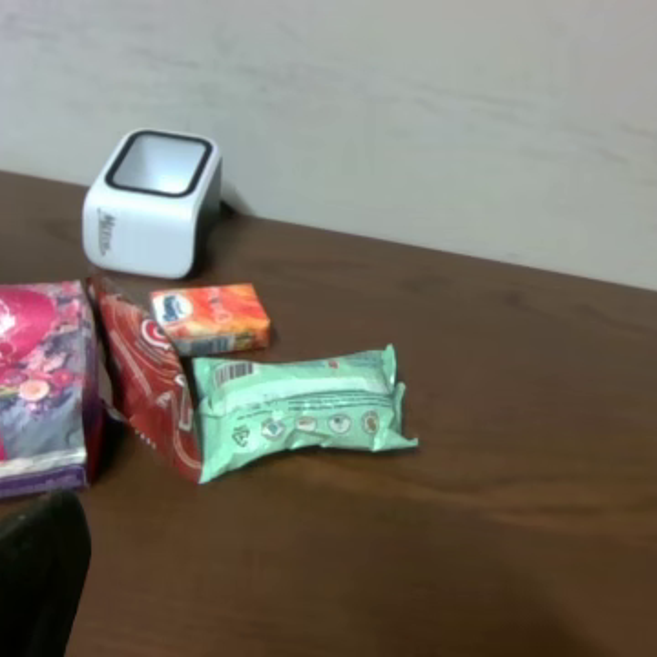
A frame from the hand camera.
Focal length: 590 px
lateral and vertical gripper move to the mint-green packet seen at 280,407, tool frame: Left 54 millimeters, down 102 millimeters.
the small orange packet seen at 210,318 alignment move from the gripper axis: Left 112 millimeters, down 87 millimeters.
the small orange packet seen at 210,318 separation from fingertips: 319 millimeters.
